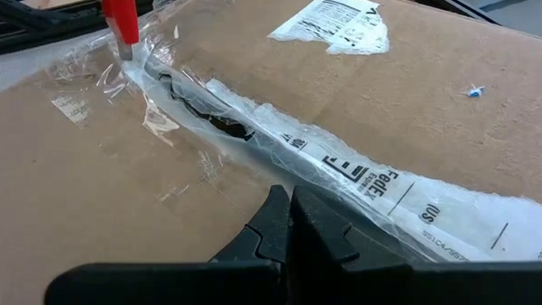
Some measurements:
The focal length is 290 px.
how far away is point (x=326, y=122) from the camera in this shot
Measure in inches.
5.1 inches

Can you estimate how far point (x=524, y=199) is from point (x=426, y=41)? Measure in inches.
3.3 inches

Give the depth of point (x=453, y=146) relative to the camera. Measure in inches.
4.5 inches

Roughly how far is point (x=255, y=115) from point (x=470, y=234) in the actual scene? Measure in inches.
3.6 inches

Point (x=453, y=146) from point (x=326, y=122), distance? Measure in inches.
2.0 inches

